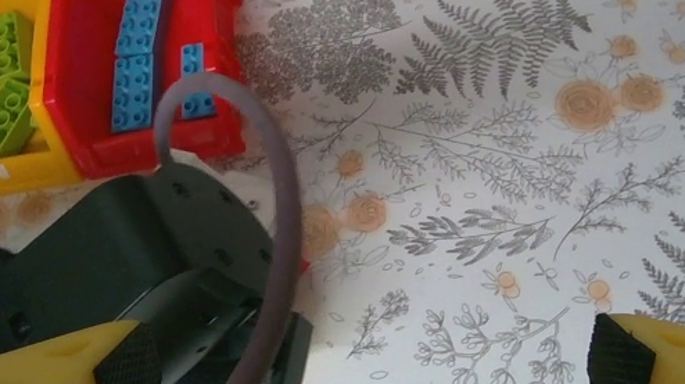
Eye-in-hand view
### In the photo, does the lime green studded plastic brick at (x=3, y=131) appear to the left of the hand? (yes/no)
Yes

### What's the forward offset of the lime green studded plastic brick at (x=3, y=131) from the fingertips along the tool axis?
31.8 centimeters

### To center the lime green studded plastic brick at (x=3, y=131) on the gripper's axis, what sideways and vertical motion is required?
28.5 centimeters to the left, then 10.3 centimeters down

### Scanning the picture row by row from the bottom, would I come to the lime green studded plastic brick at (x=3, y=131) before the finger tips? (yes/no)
No

